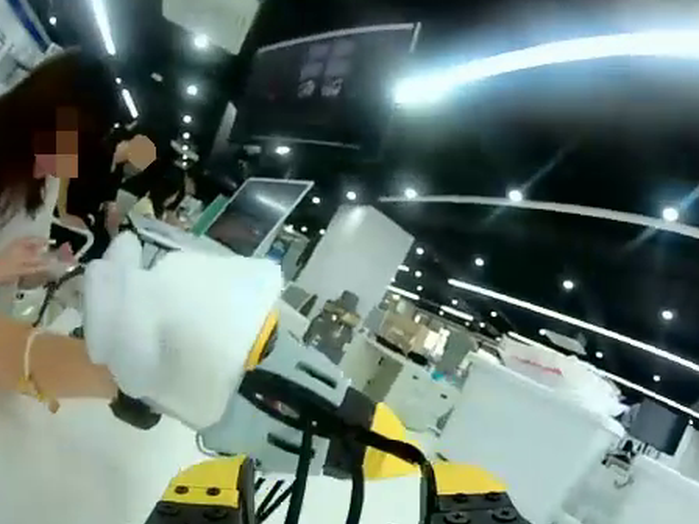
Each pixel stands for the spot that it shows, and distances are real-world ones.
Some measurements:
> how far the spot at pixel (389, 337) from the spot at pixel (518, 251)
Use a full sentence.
The real-world distance between the spot at pixel (389, 337) and the spot at pixel (518, 251) is approximately 223.1 cm.
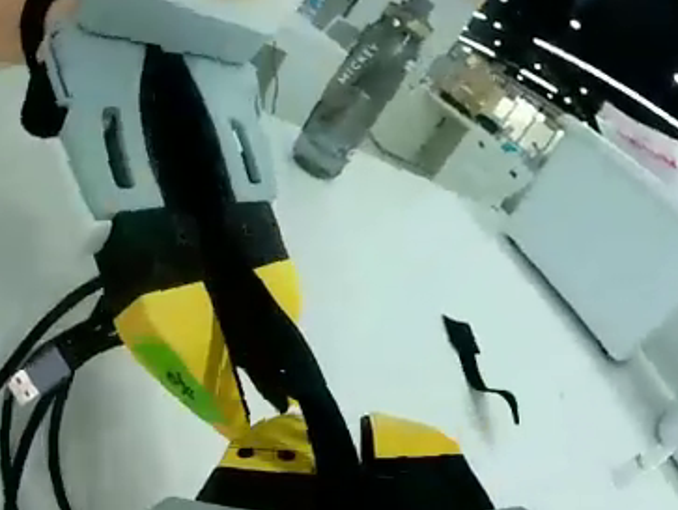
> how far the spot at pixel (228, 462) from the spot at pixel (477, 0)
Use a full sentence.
The real-world distance between the spot at pixel (228, 462) and the spot at pixel (477, 0) is approximately 558.5 cm.
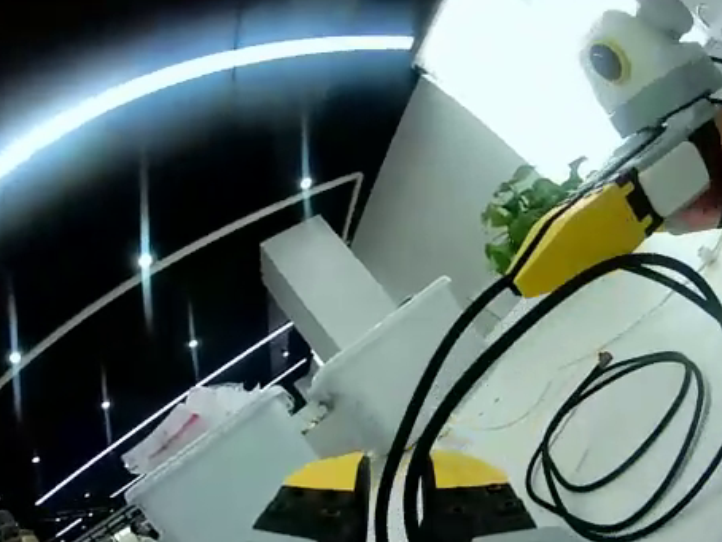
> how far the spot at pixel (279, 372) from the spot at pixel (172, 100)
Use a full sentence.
The real-world distance between the spot at pixel (279, 372) and the spot at pixel (172, 100) is approximately 487.4 cm.
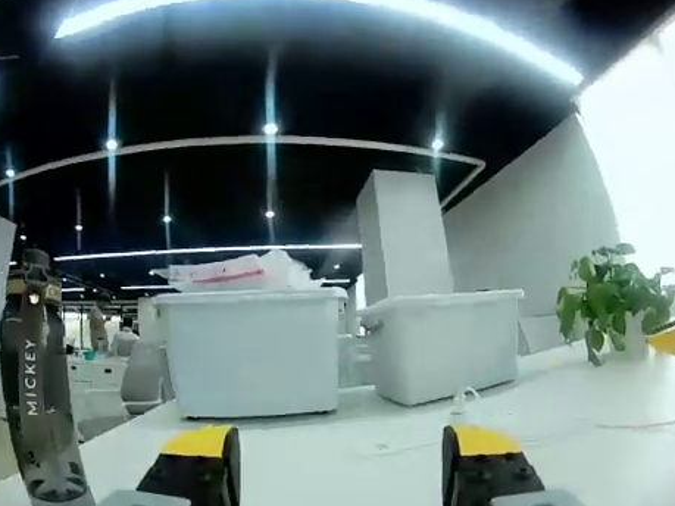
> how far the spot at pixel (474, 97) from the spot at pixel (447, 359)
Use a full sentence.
The real-world distance between the spot at pixel (474, 97) and the spot at pixel (447, 359) is approximately 266.7 cm.
